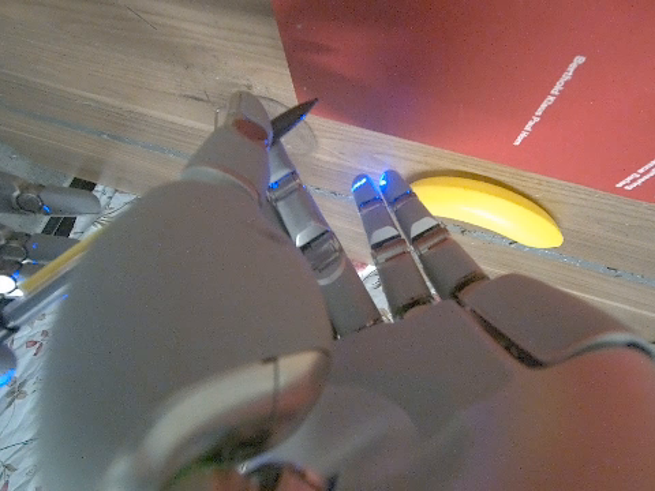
Input: When you look at this photo, can you tell me which of the two, the banana or the red book, is positioned farther away from the camera that took it?
Output: the banana
Input: The banana, length end to end? No need to be exact. Write numbers in words.
Output: fourteen centimetres
Input: Compute the norm of the vector from the banana at pixel (489, 209) to the red book at pixel (545, 82). No need to be exact. Write numbers in words.
Output: fourteen centimetres
